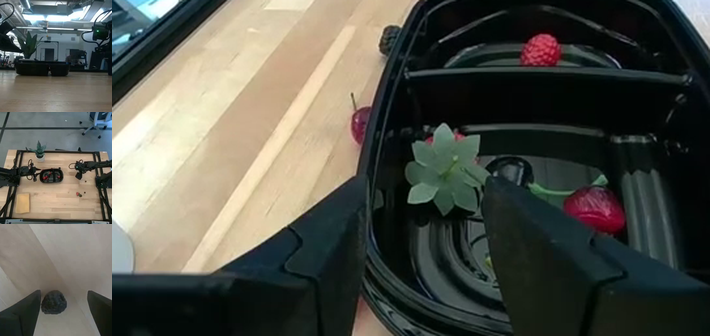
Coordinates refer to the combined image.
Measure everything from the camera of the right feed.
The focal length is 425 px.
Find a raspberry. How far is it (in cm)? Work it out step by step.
Pixel: (539, 50)
Opposite edges: (522, 49), (560, 49)
Size in the image = 560 - 522 = 38 px
Real size ~ 2.3 cm
Depth = focal length * real size / size in the image = 425 * 2.3 / 38 = 25.7 cm
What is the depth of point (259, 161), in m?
0.252
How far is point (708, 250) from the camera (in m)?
0.165
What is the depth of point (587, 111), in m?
0.226
